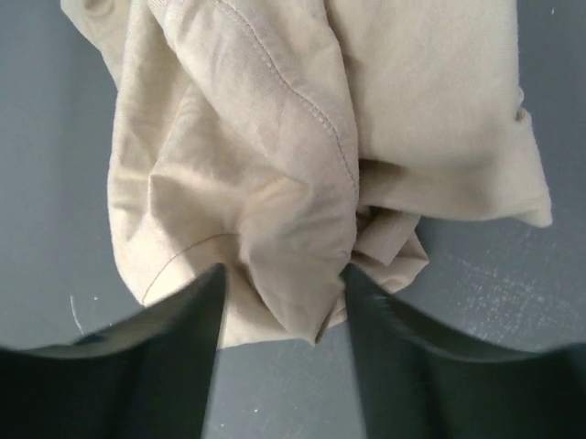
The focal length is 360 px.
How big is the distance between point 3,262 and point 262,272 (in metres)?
0.251

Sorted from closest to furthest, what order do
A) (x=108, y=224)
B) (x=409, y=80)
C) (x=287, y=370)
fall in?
(x=409, y=80) < (x=287, y=370) < (x=108, y=224)

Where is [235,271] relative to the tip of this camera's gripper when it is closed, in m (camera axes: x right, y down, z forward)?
(-0.022, 0.002, 0.014)

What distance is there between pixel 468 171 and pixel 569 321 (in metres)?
0.093

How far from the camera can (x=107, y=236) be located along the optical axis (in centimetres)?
23.3

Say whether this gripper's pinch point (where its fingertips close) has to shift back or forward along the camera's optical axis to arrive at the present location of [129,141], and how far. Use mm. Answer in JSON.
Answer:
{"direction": "forward", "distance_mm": 19}

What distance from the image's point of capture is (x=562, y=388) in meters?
0.037

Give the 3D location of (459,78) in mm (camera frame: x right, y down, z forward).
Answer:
(53, -46, 114)

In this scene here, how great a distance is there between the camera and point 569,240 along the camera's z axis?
0.480 ft

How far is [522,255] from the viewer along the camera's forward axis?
0.153 meters

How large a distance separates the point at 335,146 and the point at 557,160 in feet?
0.317

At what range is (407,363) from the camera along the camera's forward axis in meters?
0.072

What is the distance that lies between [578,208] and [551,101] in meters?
0.044

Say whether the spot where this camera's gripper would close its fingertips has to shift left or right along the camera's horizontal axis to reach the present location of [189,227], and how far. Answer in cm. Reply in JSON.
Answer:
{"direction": "left", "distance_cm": 4.3}

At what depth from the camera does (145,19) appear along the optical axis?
0.156 meters

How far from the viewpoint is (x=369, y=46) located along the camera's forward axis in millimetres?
126

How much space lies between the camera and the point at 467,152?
0.111 m

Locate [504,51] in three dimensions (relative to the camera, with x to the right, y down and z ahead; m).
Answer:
(0.063, -0.051, 0.106)

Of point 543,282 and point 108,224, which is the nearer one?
point 543,282

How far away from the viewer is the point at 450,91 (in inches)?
4.55

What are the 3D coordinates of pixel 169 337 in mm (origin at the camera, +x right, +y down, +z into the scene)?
(-27, 26, 80)

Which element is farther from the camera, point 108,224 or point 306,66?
point 108,224

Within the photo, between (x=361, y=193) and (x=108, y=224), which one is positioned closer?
(x=361, y=193)

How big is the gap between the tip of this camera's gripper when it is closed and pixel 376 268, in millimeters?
39

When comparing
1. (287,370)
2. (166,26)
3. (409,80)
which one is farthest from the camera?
(287,370)

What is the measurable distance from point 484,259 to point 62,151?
0.257 m

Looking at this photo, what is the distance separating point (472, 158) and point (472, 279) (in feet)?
0.239
